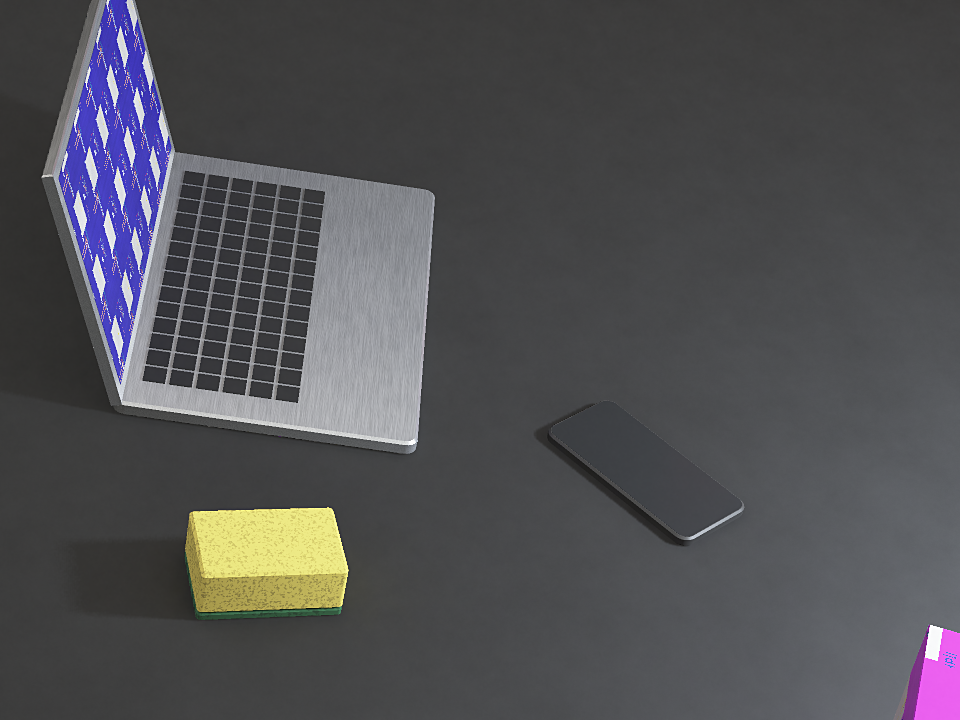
Measured from the camera, the closer of the sponge at (265,563) and the laptop at (233,268) is the sponge.
The z-distance from the camera to the spot at (411,270) is 202 centimeters.
The estimated depth of the spot at (229,228) from the camera is 202 centimeters.
The depth at the spot at (137,230) is 194 centimeters.
